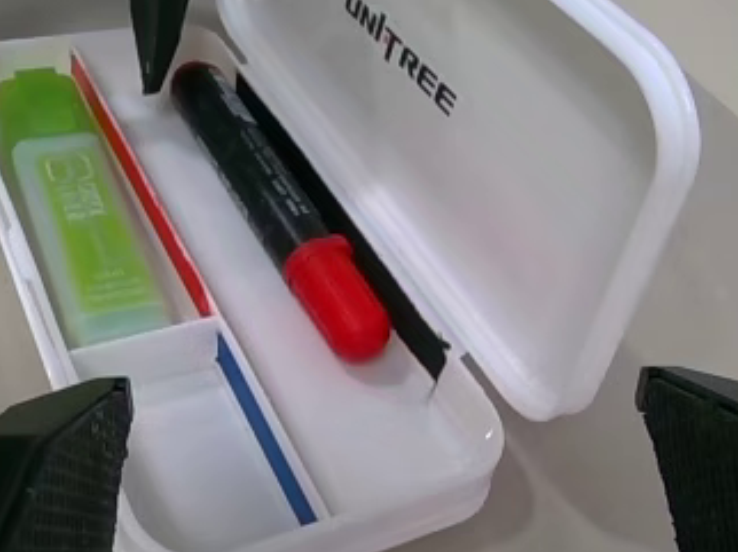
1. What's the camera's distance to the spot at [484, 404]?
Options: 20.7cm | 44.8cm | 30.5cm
20.7cm
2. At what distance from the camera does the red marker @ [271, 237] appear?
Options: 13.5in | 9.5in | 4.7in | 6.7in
9.5in
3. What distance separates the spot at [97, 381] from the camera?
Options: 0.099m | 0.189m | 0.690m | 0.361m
0.099m
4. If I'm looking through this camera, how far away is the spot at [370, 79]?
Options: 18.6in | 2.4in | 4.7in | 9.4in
9.4in
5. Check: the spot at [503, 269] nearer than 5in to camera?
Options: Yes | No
No
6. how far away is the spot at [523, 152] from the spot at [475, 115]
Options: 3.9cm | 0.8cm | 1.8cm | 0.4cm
1.8cm
